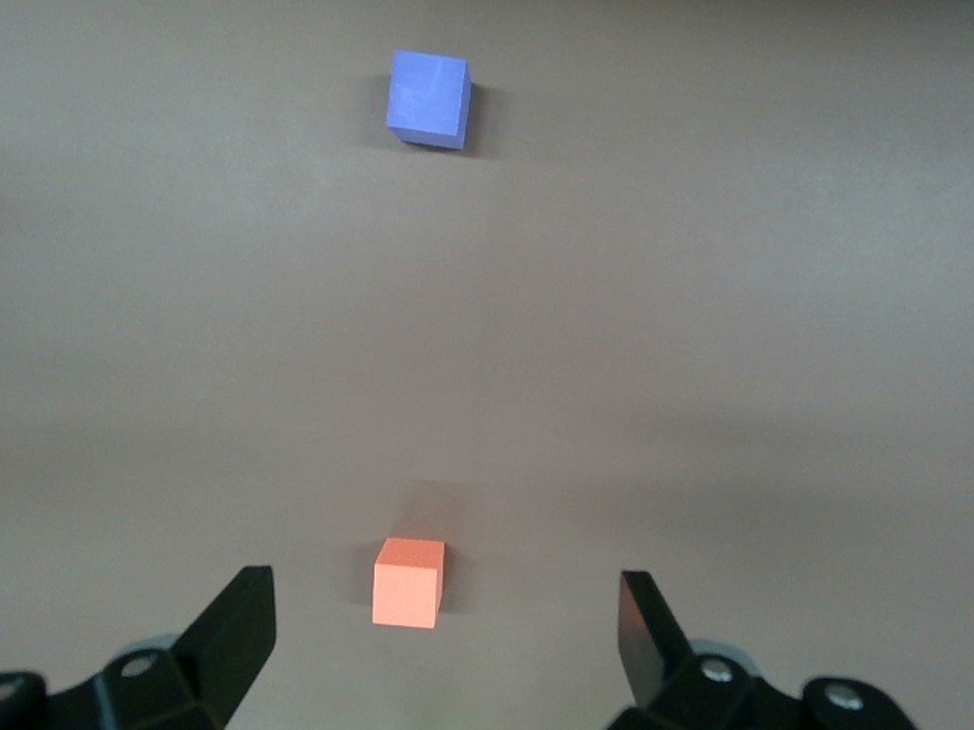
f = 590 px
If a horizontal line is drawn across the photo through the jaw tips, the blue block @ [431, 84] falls above it.
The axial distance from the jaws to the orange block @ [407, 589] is 374 millimetres.
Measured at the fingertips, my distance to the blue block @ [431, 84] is 431 millimetres.
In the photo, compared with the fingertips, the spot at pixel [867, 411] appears higher.
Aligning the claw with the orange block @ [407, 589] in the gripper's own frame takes 65 millimetres left and 196 millimetres down.
